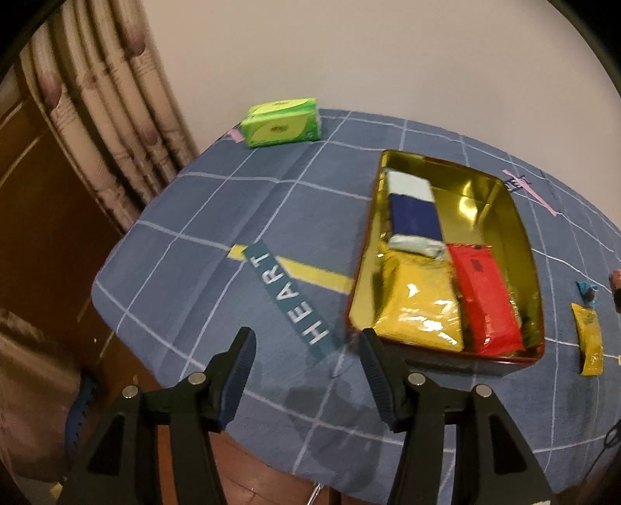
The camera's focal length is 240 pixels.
<question>How far off is pixel (197, 165) from whoever took this picture (inches)?</question>
<answer>15.7</answer>
<question>What distance separates pixel (143, 381) from the camera (inches)?</question>
<answer>26.3</answer>
<question>Depth reading at pixel (453, 112) (inches)?</question>
<answer>13.9</answer>
<question>How much distance separates the camera from pixel (274, 417) (inches)?</question>
<answer>6.4</answer>
<question>Pixel (197, 165) is how far from pixel (219, 96) (inches)?</question>
<answer>13.8</answer>
<question>From the camera, how far is pixel (284, 309) (inches)?</question>
<answer>8.5</answer>
<question>Is the distance from the camera to pixel (219, 96) smaller than the distance from the camera to pixel (306, 235)?</question>
<answer>nope</answer>
